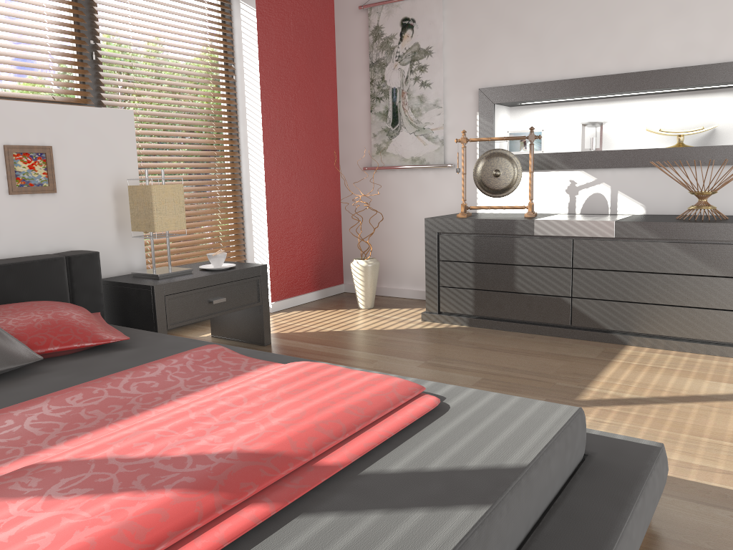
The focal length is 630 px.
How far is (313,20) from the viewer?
14.0ft

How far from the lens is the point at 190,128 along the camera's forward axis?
3703mm

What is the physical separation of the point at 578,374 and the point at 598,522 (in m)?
1.55

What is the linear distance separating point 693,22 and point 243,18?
2535 millimetres

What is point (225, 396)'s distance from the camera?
1.48 metres

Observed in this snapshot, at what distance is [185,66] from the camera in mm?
3643

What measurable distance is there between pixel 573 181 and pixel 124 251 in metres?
2.50

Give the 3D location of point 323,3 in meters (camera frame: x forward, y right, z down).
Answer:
(4.35, -0.30, -1.86)

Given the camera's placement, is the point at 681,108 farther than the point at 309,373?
Yes

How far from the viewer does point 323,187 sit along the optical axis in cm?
449

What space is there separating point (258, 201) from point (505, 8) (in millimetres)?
1903

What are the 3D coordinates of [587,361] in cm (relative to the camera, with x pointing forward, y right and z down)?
(288, 100, 39)

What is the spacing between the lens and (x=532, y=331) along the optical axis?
3.37 meters

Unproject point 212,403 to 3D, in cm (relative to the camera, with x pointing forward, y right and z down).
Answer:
(143, -35, 29)

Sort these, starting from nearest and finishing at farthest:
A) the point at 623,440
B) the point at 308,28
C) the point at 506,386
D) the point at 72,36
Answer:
the point at 623,440
the point at 506,386
the point at 72,36
the point at 308,28

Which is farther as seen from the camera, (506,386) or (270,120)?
(270,120)

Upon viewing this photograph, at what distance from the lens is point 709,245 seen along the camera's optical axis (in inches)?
113

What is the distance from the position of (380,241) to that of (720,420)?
2.70 meters

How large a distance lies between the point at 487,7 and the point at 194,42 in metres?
1.76

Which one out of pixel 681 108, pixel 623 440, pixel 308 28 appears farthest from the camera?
pixel 308 28

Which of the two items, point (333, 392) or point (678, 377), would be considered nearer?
point (333, 392)

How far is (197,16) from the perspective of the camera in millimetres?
3767

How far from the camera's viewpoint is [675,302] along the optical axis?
2.98m
